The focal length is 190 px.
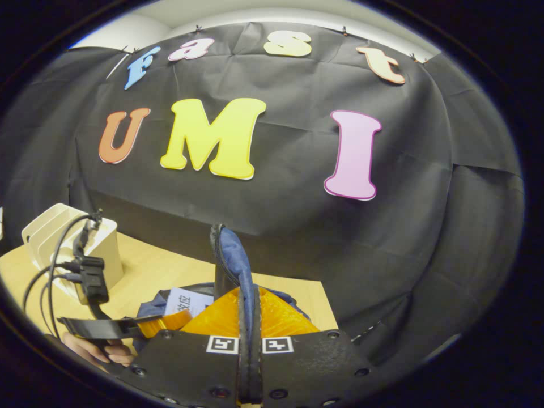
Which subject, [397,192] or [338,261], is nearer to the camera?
[397,192]

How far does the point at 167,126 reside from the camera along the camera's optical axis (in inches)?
22.26

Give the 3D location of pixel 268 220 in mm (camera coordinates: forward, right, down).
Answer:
(559, -8, 54)

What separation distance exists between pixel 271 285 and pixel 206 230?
0.31m

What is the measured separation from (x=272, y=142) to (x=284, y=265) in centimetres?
45.7

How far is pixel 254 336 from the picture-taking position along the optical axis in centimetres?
6.9

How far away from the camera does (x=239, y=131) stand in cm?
54.3

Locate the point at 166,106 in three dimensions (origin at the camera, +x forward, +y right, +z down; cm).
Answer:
(55.6, -39.1, -45.8)

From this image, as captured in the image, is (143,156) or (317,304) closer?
(317,304)

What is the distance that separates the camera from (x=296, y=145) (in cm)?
52.6

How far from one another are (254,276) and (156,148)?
2.144ft

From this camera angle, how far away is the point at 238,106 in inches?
20.98

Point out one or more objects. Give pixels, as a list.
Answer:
- bookshelf [58, 235]

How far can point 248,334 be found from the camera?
0.07m

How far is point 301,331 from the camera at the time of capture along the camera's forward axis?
0.07m

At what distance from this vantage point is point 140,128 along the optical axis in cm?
57.5

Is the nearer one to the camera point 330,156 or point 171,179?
point 330,156

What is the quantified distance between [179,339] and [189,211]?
0.58m
